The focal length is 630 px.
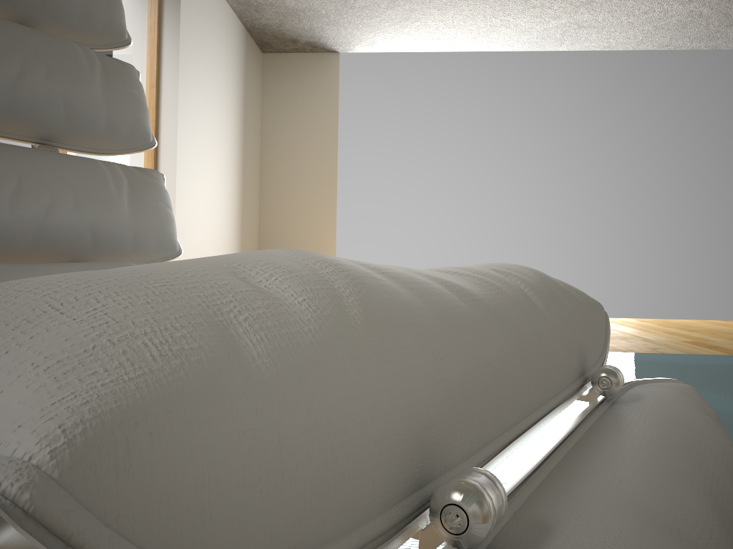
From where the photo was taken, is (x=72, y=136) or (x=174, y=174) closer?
(x=72, y=136)

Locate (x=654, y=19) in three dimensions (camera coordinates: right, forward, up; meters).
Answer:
(2.31, 5.10, 1.90)

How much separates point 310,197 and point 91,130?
5.22m

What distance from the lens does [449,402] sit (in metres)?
0.24

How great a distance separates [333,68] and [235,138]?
1385mm

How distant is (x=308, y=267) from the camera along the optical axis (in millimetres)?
213

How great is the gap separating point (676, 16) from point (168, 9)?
3859 mm

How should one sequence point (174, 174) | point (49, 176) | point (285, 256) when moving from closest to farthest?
point (285, 256)
point (49, 176)
point (174, 174)

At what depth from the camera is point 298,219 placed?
236 inches

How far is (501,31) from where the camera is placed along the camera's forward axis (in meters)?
5.41

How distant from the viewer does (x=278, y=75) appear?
19.8 ft

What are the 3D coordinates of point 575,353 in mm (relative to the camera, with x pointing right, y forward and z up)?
(143, 435, -67)

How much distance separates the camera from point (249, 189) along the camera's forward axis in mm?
5651

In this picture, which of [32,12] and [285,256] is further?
[32,12]

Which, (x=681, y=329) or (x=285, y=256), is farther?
(x=681, y=329)

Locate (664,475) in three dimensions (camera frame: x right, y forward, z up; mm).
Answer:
(140, 297, -103)

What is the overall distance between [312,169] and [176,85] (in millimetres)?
2177

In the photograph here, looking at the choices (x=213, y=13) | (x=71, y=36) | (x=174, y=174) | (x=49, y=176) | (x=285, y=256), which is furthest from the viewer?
(x=213, y=13)

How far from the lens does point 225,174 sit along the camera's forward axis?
4942 mm

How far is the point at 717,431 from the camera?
422 mm

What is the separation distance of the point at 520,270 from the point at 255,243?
558cm

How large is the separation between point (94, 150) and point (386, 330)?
0.73 m

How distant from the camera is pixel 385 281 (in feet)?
0.80
